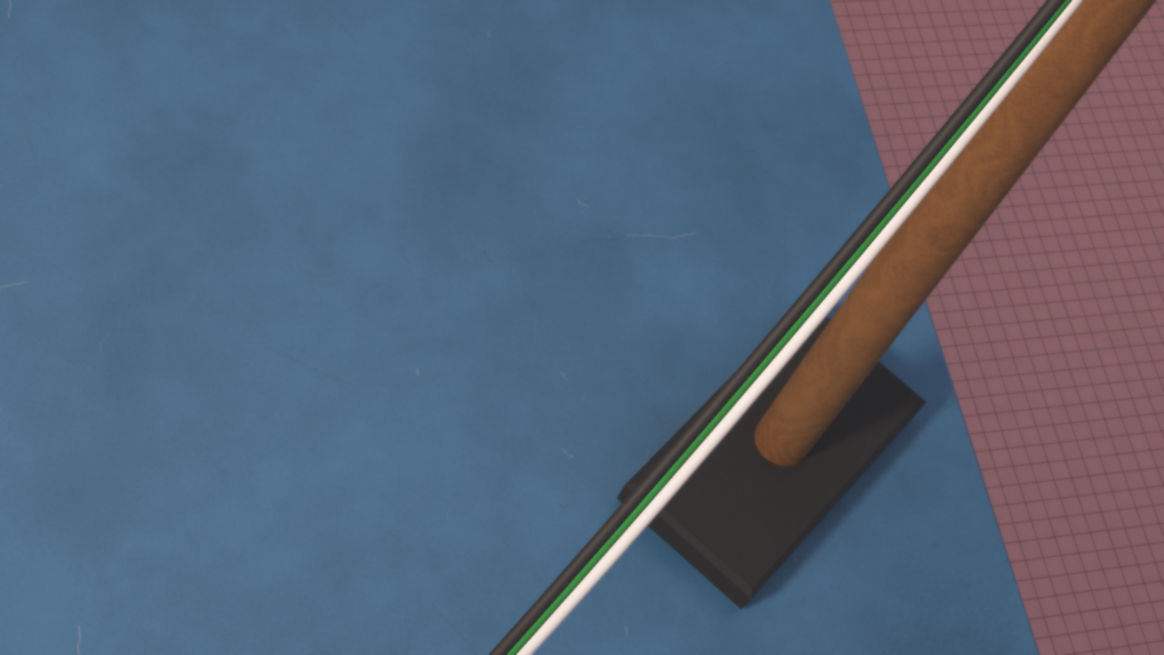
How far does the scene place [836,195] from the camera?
780mm

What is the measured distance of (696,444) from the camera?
1.459 feet

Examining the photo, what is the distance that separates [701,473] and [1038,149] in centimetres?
20.3

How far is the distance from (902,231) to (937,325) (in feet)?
3.171

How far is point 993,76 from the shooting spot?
40.5 cm

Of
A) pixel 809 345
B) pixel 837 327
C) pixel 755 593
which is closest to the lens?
pixel 837 327

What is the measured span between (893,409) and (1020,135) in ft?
0.697

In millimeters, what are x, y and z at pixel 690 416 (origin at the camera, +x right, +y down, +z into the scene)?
(38, 31, 720)

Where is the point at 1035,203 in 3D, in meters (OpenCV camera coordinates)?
(0.357, -0.098, 1.610)

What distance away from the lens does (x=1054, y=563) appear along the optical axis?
4.788 feet

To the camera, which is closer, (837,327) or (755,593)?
(837,327)

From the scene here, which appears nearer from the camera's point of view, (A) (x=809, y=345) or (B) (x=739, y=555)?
(B) (x=739, y=555)

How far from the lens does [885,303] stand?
0.605 metres

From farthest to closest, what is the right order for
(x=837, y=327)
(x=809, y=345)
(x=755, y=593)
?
(x=809, y=345) → (x=755, y=593) → (x=837, y=327)

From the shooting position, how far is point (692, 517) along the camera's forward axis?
685 millimetres

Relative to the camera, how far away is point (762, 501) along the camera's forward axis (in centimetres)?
69.4

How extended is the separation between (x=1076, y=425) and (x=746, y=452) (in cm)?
87.6

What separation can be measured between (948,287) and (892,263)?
97.9 cm

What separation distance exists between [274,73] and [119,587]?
0.206 metres

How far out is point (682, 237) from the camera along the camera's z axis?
2.478 feet

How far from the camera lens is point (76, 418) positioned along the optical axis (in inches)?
26.28

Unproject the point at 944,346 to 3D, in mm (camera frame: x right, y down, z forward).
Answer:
(270, 14, 1526)
